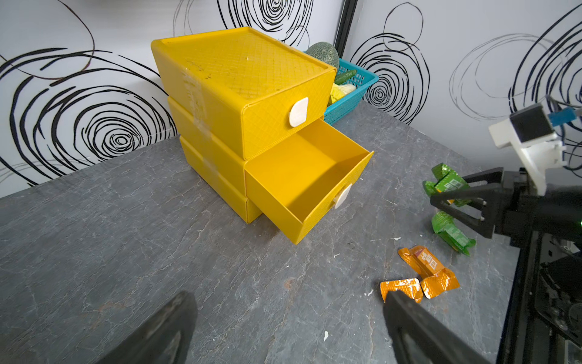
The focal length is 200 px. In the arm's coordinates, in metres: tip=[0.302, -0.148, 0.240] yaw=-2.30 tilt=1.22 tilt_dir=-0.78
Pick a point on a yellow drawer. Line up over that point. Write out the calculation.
Yellow drawer: pixel (237, 77)
Spot straight below the gripper: (267, 354)
Gap right in the image ≈ -0.064 m
Gap up in the image ≈ 0.242 m
Image right, in the arm's axes = (cos(yaw), sin(yaw)) = (cos(-2.30), sin(-2.30)) = (-0.666, -0.746)
Image up, in the arm's axes = (-sin(yaw), cos(yaw)) = (0.746, -0.666)
Move = gap right × image right + gap up × image up = -0.064 × (-0.666, -0.746) + 0.242 × (0.746, -0.666) = (0.223, -0.113) m
Target = tip + move = (0.302, -0.148) + (0.223, -0.113) = (0.525, -0.261) m
Distance to move = √(0.223² + (-0.113)²) = 0.250 m
Already lined up (within 0.02 m)? 0.250 ≥ 0.02, so no
